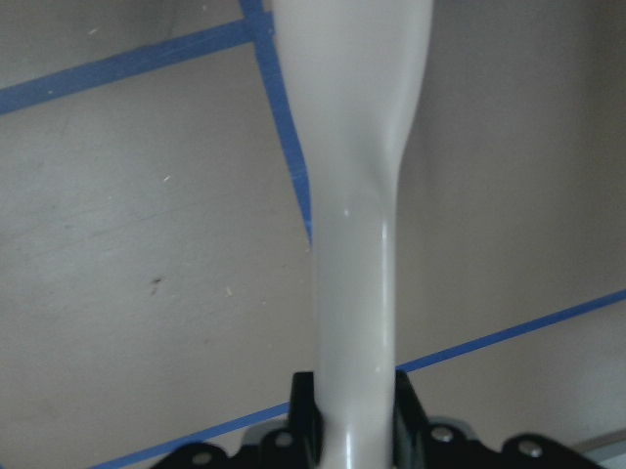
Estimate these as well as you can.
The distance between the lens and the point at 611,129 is 10.4 inches.
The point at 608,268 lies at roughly 12.5 inches from the camera.
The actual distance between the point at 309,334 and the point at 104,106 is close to 7.0 inches.
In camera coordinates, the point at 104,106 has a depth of 8.1 inches.
